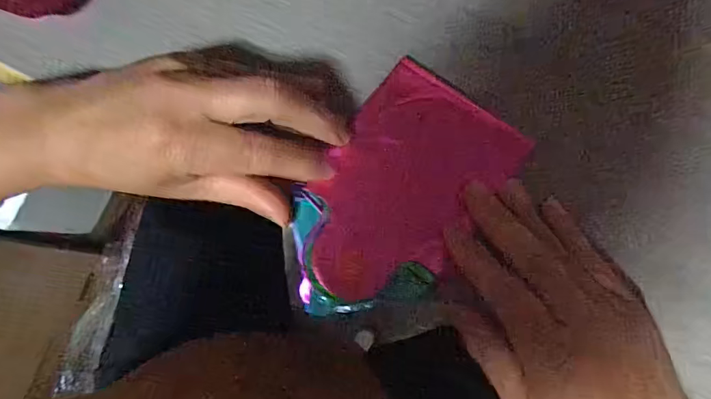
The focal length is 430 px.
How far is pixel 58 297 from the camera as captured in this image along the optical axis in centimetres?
76.1

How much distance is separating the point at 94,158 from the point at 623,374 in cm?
26.3

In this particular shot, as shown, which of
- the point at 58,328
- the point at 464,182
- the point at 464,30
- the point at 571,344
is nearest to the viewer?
the point at 571,344

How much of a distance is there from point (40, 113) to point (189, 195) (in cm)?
8.1

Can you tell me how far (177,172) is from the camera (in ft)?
0.648

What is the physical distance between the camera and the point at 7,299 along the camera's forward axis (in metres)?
0.619

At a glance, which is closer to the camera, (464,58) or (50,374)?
(464,58)

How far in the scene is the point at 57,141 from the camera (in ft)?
0.682

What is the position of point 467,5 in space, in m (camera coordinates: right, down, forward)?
(0.080, -0.139, 0.309)

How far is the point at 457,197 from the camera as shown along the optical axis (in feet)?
0.778

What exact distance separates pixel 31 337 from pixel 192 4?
2.325 ft

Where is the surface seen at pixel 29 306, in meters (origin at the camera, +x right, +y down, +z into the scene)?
(-0.515, 0.169, 0.677)

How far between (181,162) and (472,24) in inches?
9.10

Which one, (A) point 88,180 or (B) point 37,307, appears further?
(B) point 37,307

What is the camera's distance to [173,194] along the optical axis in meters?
0.203

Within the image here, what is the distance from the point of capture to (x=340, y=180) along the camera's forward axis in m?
0.231

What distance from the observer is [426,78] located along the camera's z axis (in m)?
0.244

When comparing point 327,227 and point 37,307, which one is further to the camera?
point 37,307

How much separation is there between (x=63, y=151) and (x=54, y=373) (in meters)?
0.811

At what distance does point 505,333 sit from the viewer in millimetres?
220

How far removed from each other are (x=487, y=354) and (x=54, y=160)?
238 millimetres

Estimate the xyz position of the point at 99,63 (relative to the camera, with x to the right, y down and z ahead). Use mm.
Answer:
(-150, -80, 252)

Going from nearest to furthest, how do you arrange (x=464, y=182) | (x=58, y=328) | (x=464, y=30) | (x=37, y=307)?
(x=464, y=182) < (x=464, y=30) < (x=37, y=307) < (x=58, y=328)
